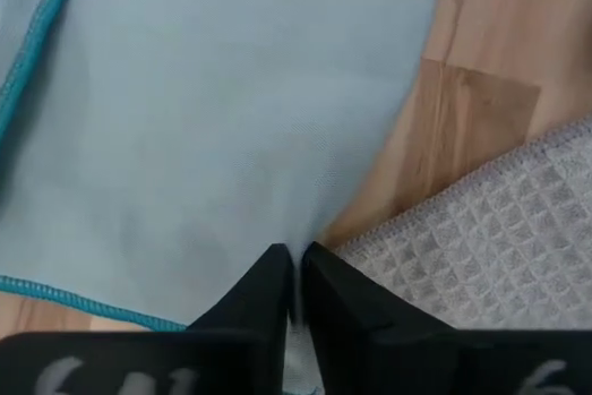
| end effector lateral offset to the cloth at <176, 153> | left by 1.6 inches |
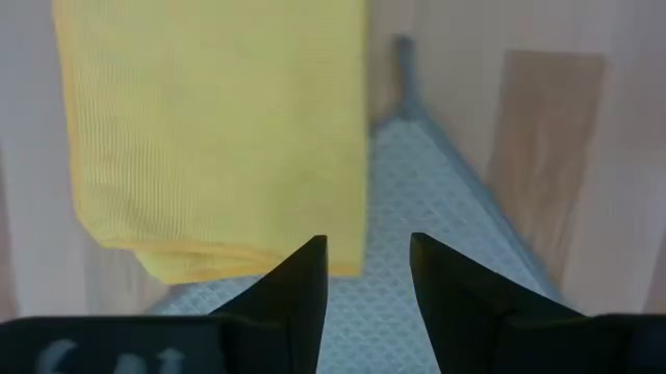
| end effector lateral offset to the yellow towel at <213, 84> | left by 2.8 inches |
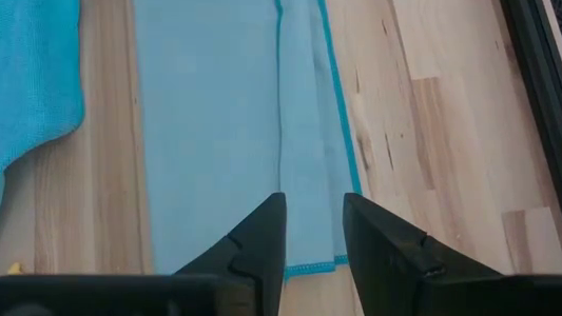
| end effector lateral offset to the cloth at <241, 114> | left by 1.7 inches |
